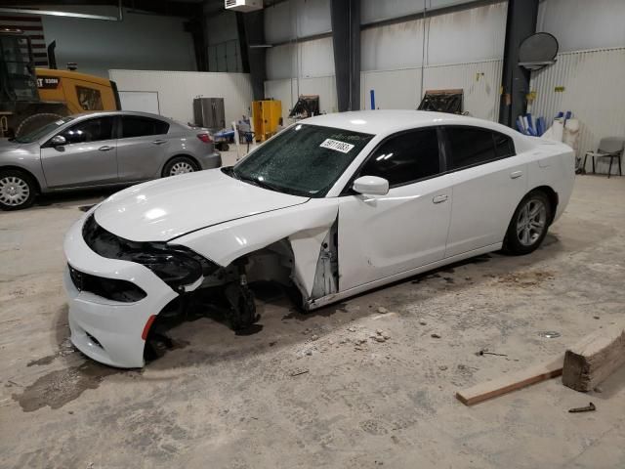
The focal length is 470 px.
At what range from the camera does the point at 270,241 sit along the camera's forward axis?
9.34 feet

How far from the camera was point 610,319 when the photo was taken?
3344 millimetres

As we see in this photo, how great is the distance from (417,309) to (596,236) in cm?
300

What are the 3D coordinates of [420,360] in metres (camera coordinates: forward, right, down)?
(2.88, 0.66, 0.77)

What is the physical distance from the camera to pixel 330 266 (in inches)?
127

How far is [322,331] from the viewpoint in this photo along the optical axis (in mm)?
3213

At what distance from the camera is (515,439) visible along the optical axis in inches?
86.8

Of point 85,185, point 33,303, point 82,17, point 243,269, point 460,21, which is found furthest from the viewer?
point 82,17

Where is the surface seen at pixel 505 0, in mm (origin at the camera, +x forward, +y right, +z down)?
(10594, 4365, -5293)

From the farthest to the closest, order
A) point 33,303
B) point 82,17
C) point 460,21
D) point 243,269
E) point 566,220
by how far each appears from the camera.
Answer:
point 82,17, point 460,21, point 566,220, point 33,303, point 243,269

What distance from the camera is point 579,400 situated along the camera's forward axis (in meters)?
2.48

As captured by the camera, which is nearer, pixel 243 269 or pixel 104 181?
pixel 243 269

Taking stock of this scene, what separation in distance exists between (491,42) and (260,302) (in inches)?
400

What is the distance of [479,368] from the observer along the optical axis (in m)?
2.78

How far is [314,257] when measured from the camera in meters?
3.11

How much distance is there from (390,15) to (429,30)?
1.57m

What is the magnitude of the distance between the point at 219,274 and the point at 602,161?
9.38 metres

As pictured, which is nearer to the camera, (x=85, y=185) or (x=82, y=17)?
(x=85, y=185)

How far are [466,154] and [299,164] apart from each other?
4.65 feet

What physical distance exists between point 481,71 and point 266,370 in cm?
1057

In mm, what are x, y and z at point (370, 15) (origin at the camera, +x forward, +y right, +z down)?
(14031, 1742, -6572)

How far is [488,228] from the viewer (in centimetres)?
408

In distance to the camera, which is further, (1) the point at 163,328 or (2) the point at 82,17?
(2) the point at 82,17
